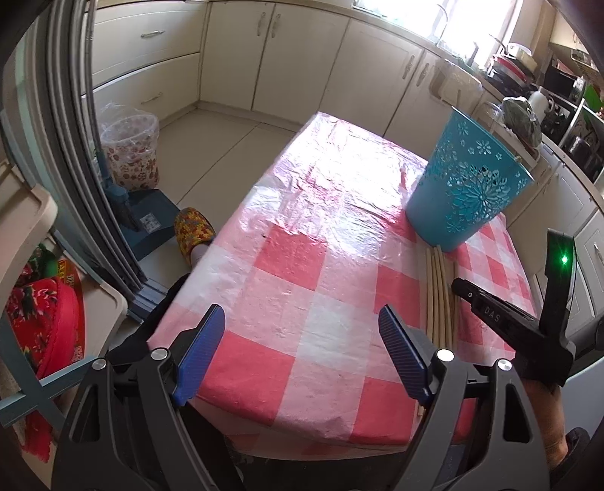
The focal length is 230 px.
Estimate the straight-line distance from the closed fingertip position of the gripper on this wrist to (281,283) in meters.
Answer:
0.05

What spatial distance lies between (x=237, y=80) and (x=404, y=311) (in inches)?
53.35

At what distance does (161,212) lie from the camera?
0.69 metres

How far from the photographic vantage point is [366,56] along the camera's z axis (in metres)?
0.79

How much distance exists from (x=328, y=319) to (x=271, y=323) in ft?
0.15

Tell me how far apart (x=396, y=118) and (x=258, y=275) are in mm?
1175

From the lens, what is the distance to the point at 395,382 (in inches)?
5.93

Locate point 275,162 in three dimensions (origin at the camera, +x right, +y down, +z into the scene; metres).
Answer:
(-0.030, -0.101, 0.270)

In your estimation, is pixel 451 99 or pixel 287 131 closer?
pixel 451 99

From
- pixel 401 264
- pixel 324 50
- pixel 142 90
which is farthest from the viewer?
pixel 324 50

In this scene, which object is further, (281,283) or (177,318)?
(281,283)

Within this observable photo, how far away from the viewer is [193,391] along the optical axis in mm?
68

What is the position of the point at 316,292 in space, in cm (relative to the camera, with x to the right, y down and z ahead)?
(1.3, 3.9, 18.6)

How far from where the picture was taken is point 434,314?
0.20 m

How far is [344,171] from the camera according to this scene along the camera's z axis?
1.009ft

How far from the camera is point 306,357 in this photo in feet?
0.49

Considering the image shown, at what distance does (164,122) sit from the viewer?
97.7 cm

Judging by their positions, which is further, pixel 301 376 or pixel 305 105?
pixel 305 105

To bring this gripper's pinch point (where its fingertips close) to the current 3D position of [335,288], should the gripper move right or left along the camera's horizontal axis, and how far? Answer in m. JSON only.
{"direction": "right", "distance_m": 0.030}

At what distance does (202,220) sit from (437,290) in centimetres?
57.6

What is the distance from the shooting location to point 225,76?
100.8 cm

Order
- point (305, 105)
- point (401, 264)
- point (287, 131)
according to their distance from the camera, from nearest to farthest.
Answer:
1. point (401, 264)
2. point (305, 105)
3. point (287, 131)

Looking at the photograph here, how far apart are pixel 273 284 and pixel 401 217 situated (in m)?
0.20

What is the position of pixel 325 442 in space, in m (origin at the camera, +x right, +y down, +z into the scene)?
(0.017, 0.138, 0.118)

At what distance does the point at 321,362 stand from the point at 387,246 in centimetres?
14.9

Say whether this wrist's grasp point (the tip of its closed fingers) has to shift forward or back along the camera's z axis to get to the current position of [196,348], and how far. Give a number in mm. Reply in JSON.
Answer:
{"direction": "back", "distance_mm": 51}

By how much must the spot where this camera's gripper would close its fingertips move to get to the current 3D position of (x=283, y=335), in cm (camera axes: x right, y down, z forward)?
(-1.2, 2.9, 2.5)
